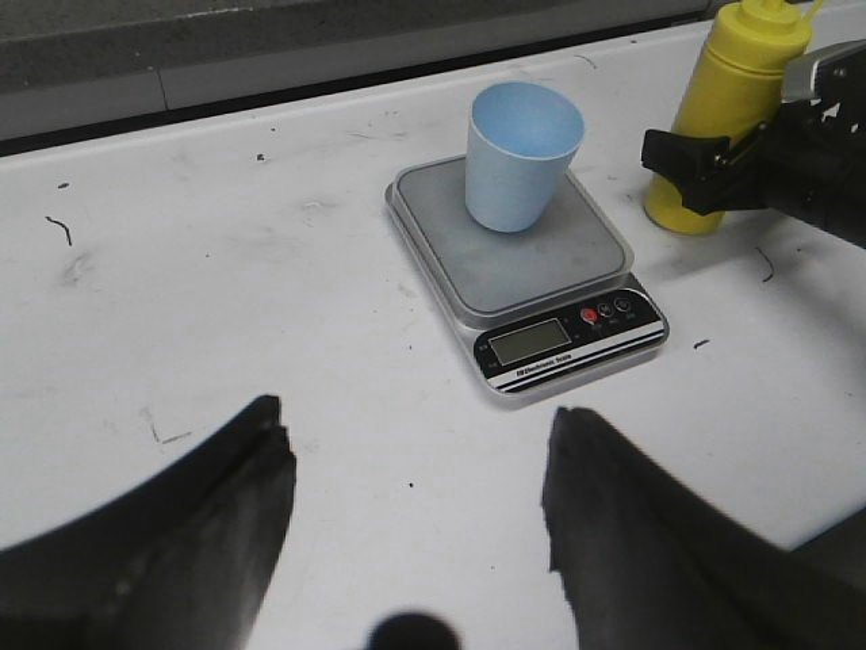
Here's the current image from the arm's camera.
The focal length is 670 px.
Comparing the scale at 548,312 and the bottle, the object at the greater distance from the gripper's fingertips is the bottle.
The sideways direction that takes the gripper away from the cup is left.
the on-screen vertical direction for getting the cup to the scale at 548,312 is down
